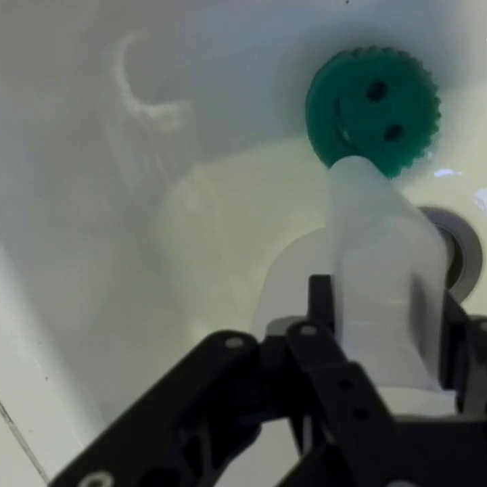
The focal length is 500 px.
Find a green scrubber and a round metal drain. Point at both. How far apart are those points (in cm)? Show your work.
Green scrubber: pixel (371, 97), depth: about 36.2 cm
Round metal drain: pixel (455, 228), depth: about 44.5 cm
Difference across the image: about 12.9 cm
Depth difference = 44.5 - 36.2 = 8.3 cm
Total distance = sqrt(difference across the image^2 + depth difference^2) = sqrt(12.9^2 + 8.3^2) = 15.3 cm
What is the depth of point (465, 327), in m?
0.129
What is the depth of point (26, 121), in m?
0.274
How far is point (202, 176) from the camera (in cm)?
41.6
